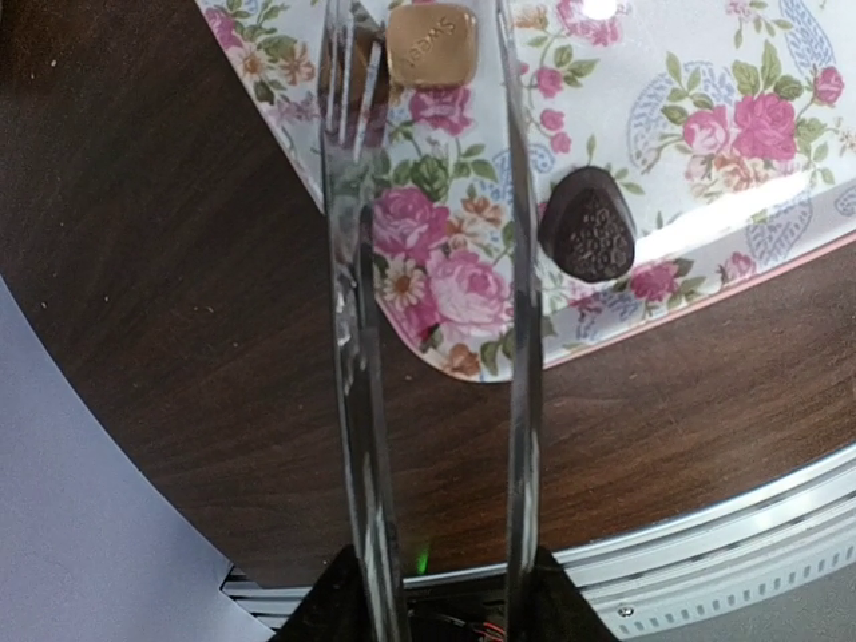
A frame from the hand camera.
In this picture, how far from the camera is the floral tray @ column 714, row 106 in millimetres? 107
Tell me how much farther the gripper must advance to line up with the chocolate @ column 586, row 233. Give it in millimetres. 59
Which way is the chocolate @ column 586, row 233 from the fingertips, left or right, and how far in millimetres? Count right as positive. 40
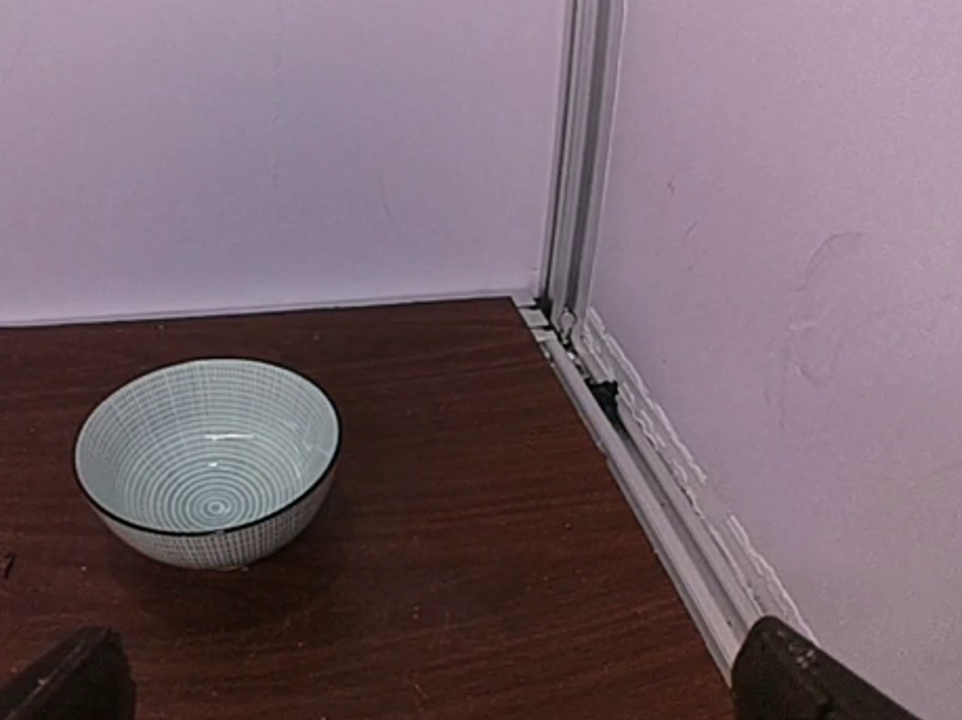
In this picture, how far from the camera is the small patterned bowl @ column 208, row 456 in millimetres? 308
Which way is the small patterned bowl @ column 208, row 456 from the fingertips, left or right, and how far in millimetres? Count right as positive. -97
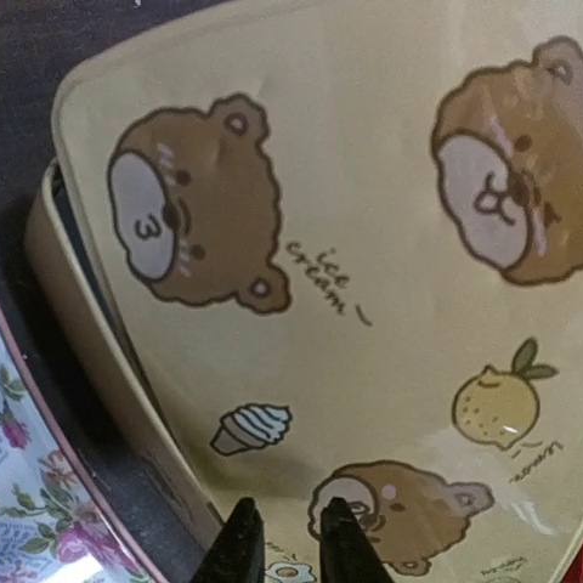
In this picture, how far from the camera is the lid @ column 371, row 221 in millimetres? 65
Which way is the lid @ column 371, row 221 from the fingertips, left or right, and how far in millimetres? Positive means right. 13
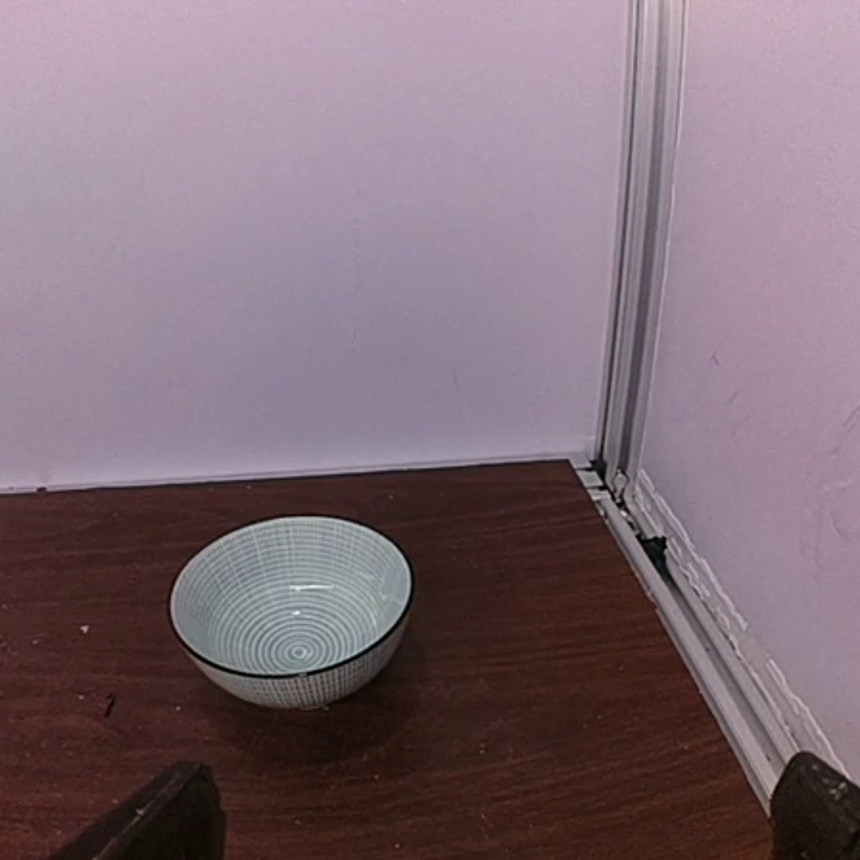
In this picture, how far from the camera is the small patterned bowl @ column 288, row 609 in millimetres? 307
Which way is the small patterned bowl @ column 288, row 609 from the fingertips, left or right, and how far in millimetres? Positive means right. -99
